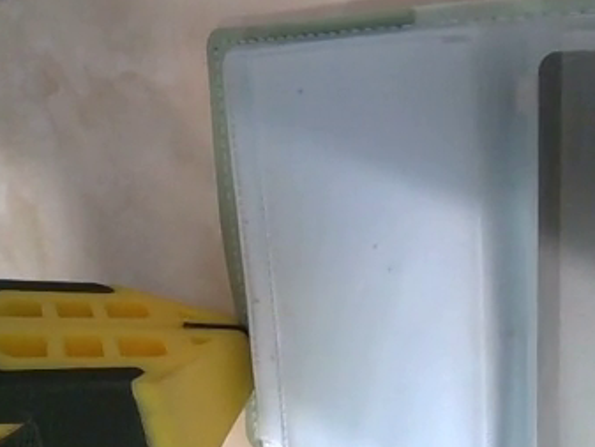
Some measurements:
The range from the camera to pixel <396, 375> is 136 mm.
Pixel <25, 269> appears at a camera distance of 259 mm.
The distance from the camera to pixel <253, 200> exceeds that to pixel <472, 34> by 44 mm.
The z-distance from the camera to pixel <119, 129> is 200 mm.
